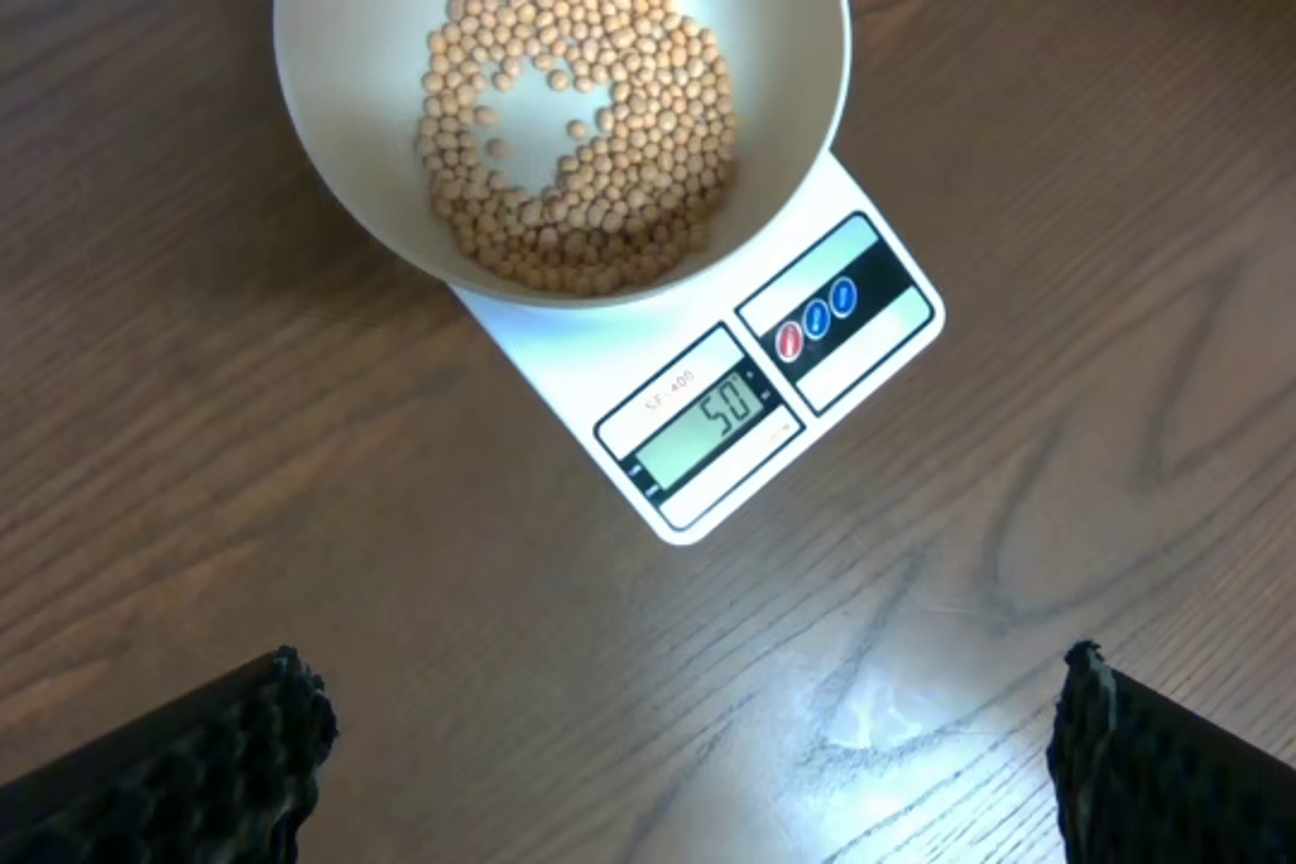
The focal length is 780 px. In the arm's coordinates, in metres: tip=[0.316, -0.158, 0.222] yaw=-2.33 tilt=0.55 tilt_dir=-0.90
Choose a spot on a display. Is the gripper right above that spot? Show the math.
Display: at (716, 414)
Going straight down, the gripper lands at: (646, 561)
Gap right in the image ≈ 0.026 m
Gap up in the image ≈ 0.059 m
Image right, in the arm's axes = (cos(yaw), sin(yaw)) = (cos(-2.33), sin(-2.33)) = (-0.688, -0.725)
Image up, in the arm's axes = (-sin(yaw), cos(yaw)) = (0.725, -0.688)
Move = gap right × image right + gap up × image up = 0.026 × (-0.688, -0.725) + 0.059 × (0.725, -0.688) = (0.025, -0.059) m
Goal = tip + move = (0.316, -0.158) + (0.025, -0.059) = (0.341, -0.217) m
Distance to move = √(0.025² + (-0.059)²) = 0.064 m
Lined up (within 0.02 m)? 0.064 ≥ 0.02, so no
